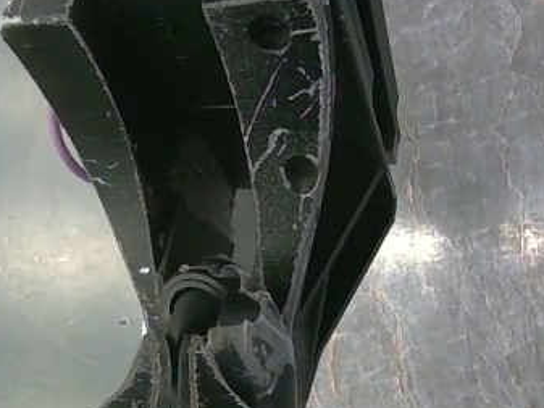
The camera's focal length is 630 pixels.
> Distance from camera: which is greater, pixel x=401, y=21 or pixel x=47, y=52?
pixel x=401, y=21
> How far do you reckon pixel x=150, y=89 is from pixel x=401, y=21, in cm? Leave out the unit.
34.7
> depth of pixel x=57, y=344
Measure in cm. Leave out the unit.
49.8
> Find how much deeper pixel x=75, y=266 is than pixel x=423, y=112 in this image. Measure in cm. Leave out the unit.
7.4
